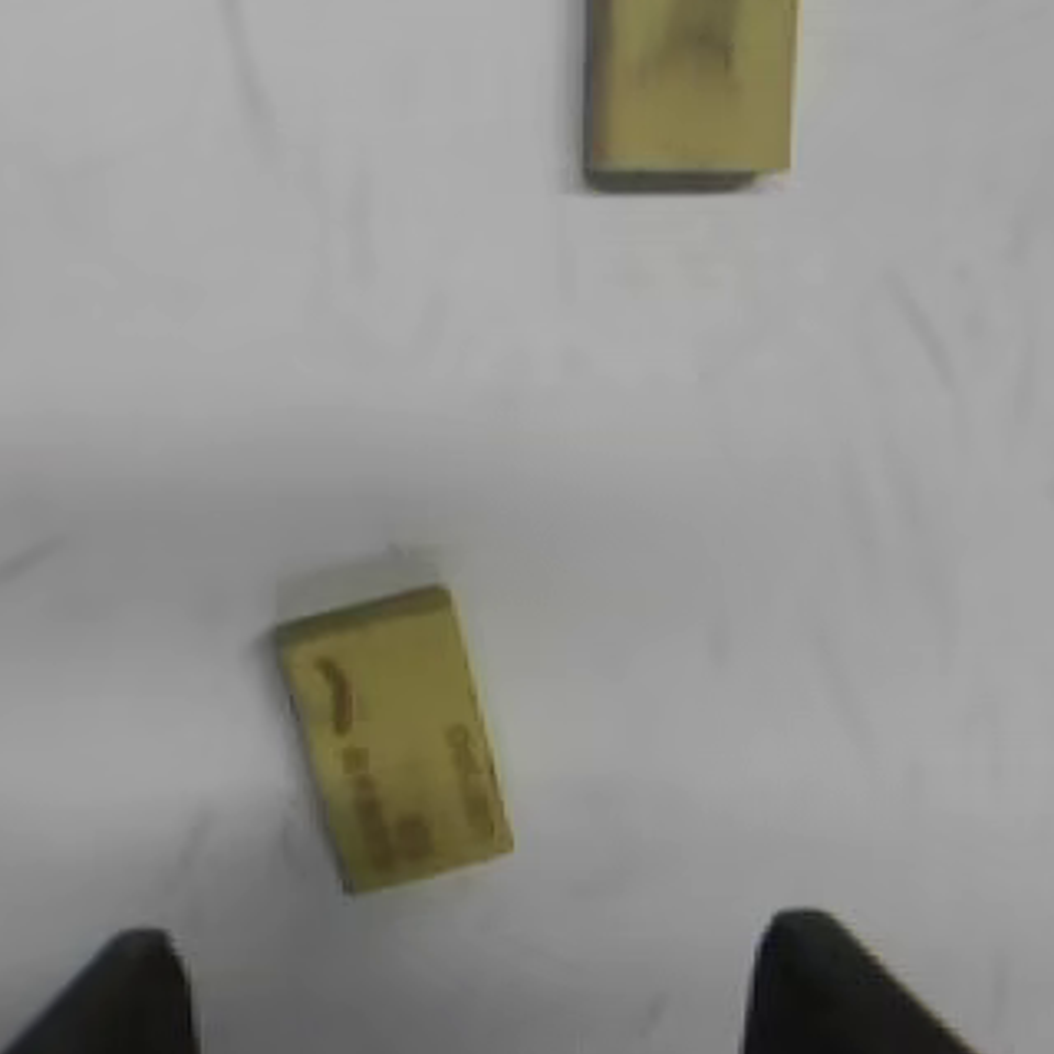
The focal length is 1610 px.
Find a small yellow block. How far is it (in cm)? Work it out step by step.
Position in the image: (380, 676)
Edges: (360, 608), (430, 875)
Apparent span = sqrt((430 - 360)^2 + (875 - 608)^2) = 276 px
True span ≈ 3.4 cm
Distance = focal length * true span / apparent span = 1610 * 3.4 / 276 = 19.8 cm
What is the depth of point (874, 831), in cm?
21.1
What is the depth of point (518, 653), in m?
0.198
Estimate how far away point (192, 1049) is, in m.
0.118
